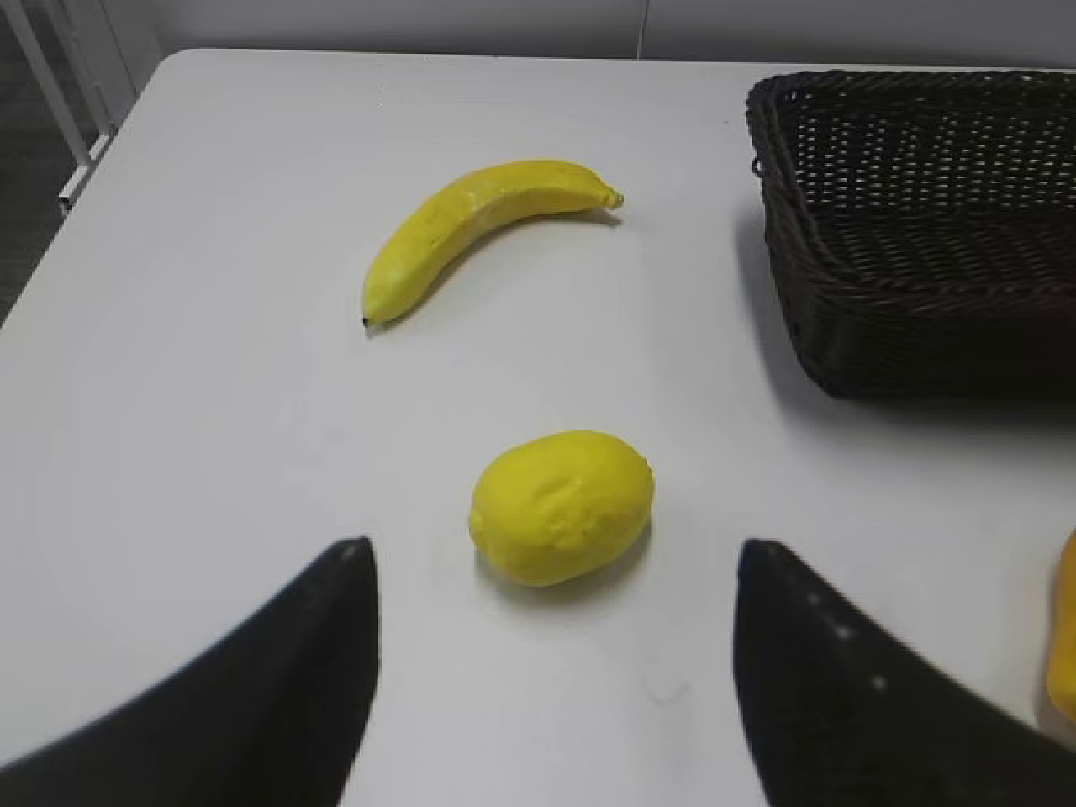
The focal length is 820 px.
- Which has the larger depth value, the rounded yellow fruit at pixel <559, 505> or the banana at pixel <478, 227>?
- the banana
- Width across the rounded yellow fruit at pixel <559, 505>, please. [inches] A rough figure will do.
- 3 in
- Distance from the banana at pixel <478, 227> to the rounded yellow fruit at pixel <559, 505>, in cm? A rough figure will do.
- 22 cm
